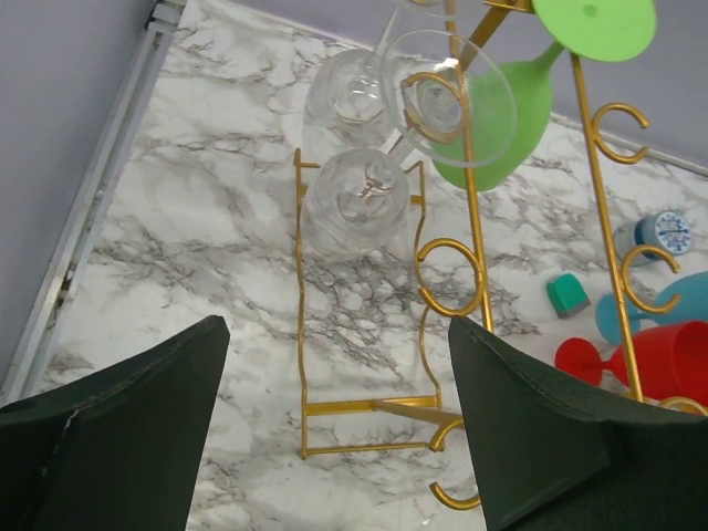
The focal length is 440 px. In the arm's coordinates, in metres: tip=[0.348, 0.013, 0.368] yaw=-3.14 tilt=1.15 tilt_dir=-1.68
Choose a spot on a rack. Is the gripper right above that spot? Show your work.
Rack: at (474, 238)
Where the gripper would land: (273, 367)
Offset right in the picture: about 0.067 m
Offset up in the picture: about 0.045 m
Picture right, in the arm's axes = (cos(yaw), sin(yaw)) = (cos(-3.14), sin(-3.14)) = (-1.000, -0.002)
Picture up, in the arm's axes = (-sin(yaw), cos(yaw)) = (0.002, -1.000)
Move = offset right * picture right + offset up * picture up = 0.067 * (-1.000, -0.002) + 0.045 * (0.002, -1.000) = (-0.067, -0.045) m
New position = tip + move = (0.348, 0.013) + (-0.067, -0.045) = (0.281, -0.032) m
Length of the move = sqrt((-0.067)^2 + (-0.045)^2) = 0.081 m
Lined up (within 0.02 m)? 0.081 >= 0.02, so no
